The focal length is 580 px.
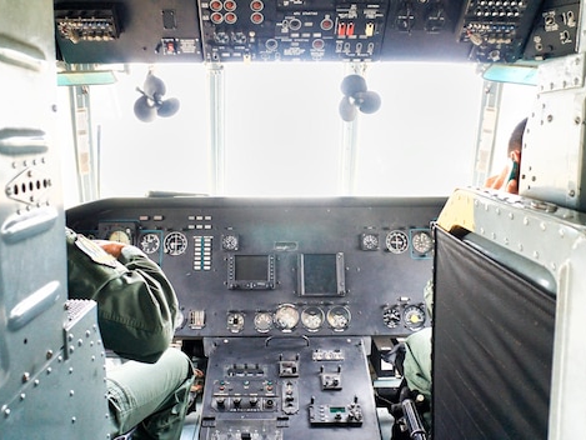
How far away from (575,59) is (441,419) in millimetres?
1003

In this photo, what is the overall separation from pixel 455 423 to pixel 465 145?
3718 millimetres

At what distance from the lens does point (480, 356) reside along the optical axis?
4.11 feet

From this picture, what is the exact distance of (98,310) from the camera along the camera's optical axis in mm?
1490

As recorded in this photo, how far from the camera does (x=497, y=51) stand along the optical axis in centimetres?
273

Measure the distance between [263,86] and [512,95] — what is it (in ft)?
6.16

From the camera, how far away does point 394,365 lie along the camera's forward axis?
10.3 feet

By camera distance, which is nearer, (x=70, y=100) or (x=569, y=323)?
(x=569, y=323)

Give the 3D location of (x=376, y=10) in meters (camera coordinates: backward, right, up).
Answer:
(-2.50, 0.36, 0.90)

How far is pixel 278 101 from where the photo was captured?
4.56 metres

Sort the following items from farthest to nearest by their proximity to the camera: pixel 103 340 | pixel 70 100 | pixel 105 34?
pixel 70 100 > pixel 105 34 > pixel 103 340

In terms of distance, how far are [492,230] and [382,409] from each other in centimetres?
201

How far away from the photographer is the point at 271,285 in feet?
10.1

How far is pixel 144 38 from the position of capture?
8.46 ft

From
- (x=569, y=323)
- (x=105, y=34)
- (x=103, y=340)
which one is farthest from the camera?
(x=105, y=34)

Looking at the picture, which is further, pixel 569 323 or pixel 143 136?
pixel 143 136

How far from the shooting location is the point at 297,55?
2762mm

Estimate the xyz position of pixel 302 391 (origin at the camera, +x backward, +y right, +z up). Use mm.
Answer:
(-2645, 45, -788)

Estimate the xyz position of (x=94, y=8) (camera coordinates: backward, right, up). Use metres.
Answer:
(-2.42, -0.84, 0.90)

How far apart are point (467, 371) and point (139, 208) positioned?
2240mm

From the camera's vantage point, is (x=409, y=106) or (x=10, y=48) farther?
(x=409, y=106)

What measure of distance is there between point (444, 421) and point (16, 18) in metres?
1.38

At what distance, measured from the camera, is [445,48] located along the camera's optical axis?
272cm
